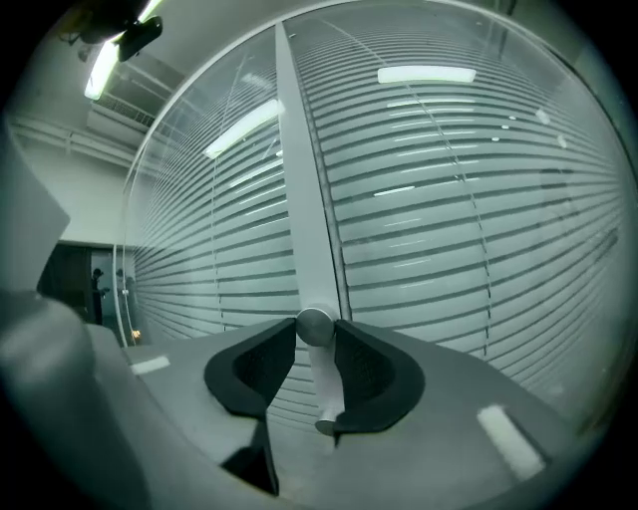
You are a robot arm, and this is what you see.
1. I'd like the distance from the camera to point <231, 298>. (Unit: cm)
19.3 centimeters
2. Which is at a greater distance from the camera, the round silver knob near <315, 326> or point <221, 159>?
point <221, 159>
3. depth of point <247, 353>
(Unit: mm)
60 millimeters
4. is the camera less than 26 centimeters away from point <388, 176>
yep
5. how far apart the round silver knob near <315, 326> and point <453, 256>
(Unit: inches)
5.3 inches
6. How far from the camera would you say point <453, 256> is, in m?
0.111 meters
